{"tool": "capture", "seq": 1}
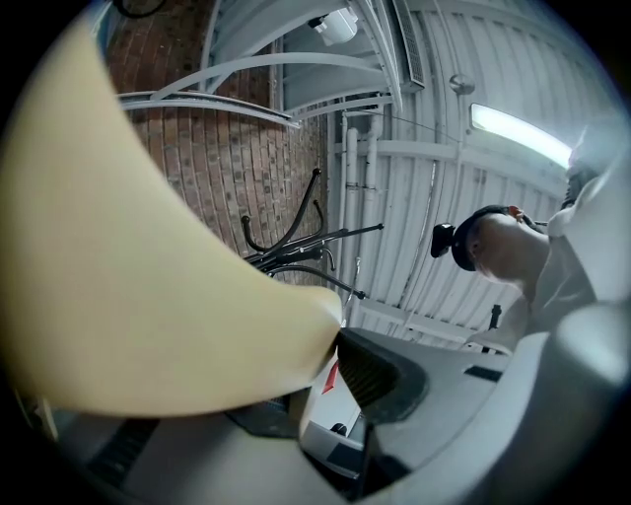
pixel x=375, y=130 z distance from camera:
97.2 cm
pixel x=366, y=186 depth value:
117.6 cm
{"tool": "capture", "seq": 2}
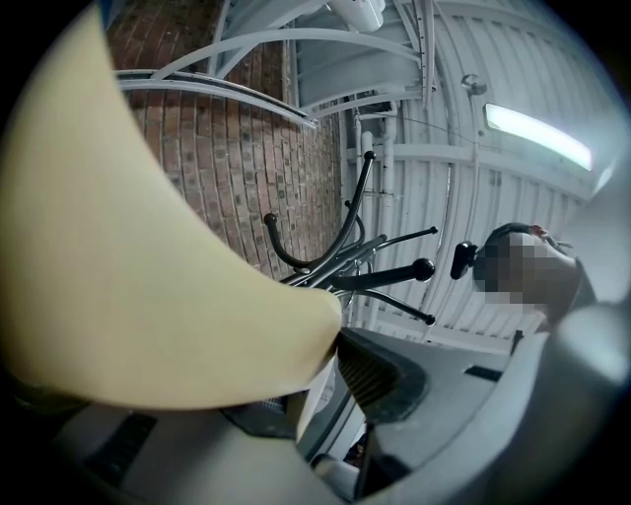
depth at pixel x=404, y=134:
109.6 cm
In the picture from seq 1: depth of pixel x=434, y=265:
144.9 cm
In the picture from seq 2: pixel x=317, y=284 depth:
16.7 cm
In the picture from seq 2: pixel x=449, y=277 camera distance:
132.1 cm
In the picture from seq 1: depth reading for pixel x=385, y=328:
219.4 cm
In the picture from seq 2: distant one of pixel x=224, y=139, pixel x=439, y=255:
Pixel x=439, y=255
